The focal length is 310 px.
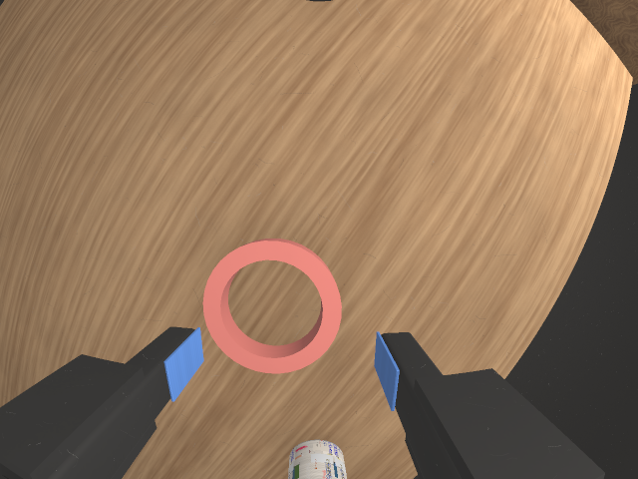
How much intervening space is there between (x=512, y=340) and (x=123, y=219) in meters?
0.384

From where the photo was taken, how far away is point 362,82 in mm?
234

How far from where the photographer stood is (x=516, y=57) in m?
0.236

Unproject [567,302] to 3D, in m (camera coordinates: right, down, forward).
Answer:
(1.061, 0.270, 1.010)

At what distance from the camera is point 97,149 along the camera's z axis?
228mm

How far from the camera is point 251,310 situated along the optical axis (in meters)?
0.244

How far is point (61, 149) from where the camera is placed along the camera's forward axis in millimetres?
225

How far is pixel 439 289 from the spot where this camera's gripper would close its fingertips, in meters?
0.182

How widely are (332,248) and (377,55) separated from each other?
0.171 metres

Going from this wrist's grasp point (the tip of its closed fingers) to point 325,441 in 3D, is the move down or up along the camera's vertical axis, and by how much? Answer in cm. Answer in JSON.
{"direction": "down", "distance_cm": 15.1}

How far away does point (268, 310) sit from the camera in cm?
24.5

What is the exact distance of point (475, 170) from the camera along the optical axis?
243 millimetres

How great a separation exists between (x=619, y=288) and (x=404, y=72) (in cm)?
168.7

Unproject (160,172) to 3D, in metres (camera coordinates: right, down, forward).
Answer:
(-0.132, -0.056, 0.232)

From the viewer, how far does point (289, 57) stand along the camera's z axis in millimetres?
230

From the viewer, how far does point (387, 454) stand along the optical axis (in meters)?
0.261

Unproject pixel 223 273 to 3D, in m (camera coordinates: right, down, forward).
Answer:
(-0.069, 0.025, 0.217)

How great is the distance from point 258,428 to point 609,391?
6.754 feet

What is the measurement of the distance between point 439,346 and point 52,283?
38.6 centimetres

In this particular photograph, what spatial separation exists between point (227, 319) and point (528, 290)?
27.9cm

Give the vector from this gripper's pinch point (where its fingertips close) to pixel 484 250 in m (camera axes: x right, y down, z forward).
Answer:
(0.159, -0.030, 0.141)

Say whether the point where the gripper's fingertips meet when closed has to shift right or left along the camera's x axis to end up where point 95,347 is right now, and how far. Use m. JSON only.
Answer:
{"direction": "left", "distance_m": 0.212}

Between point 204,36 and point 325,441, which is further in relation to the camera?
point 325,441
